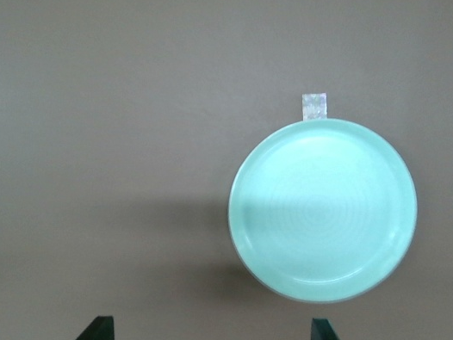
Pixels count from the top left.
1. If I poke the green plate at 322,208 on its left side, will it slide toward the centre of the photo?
no
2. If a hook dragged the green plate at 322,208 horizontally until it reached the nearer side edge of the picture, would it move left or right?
right
